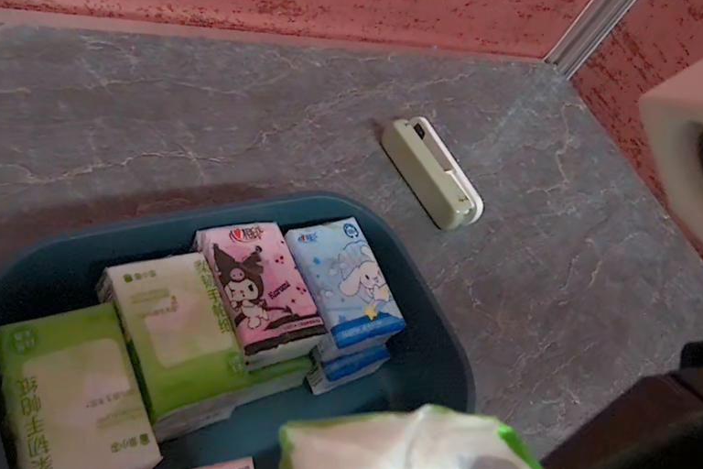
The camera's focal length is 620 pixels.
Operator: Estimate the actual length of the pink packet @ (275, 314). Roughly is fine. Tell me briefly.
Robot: Maybe 0.08m.
